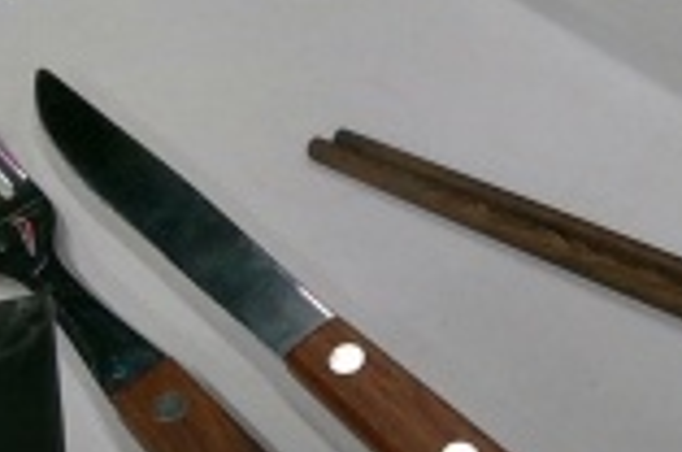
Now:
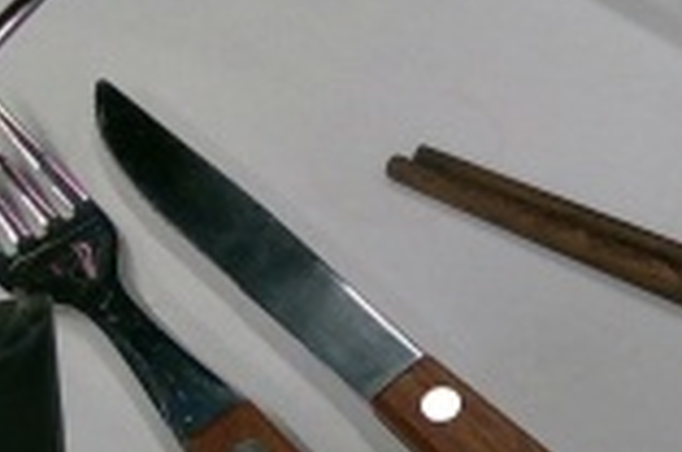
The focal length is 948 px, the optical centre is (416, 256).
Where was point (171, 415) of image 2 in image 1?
[101, 372]
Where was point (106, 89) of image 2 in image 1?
[46, 76]
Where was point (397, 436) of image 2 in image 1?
[306, 388]
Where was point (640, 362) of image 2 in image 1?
[532, 322]
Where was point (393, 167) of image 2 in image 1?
[313, 148]
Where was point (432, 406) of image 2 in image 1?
[338, 360]
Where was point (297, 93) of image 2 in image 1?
[227, 80]
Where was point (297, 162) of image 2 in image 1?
[225, 144]
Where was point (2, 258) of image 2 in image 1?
out of view
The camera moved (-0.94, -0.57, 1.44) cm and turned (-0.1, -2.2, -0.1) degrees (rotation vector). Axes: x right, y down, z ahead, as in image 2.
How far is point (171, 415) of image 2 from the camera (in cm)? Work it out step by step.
Match in image 1: (101, 372)
Lens distortion: small
Corrected for the turn = (101, 372) rotated by (0.1, 2.2, 0.1) degrees = (141, 368)
Disparity in y = 368 - 415 = -47 px
Pixels from centre = 368 - 256 = 112 px
Depth = (focal length × move down - pixels from centre × move ahead) / disparity = (948 × (-0.57) - 112 × 1.44) / (-47) = (-540.36 - 161.28) / (-47) = -701.64 / (-47) = 14.9 cm
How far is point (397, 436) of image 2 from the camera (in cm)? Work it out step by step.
Match in image 1: (306, 388)
Lens distortion: small
Corrected for the turn = (306, 388) rotated by (0.1, 2.2, 0.1) degrees = (343, 386)
Disparity in x = 343 - 397 = -54 px
Pixels from centre = 343 - 416 = -73 px
Depth = (focal length × move right - pixels from centre × move ahead) / disparity = (948 × (-0.94) - (-73) × 1.44) / (-54) = (-891.12 - (-105.12)) / (-54) = -786 / (-54) = 14.6 cm
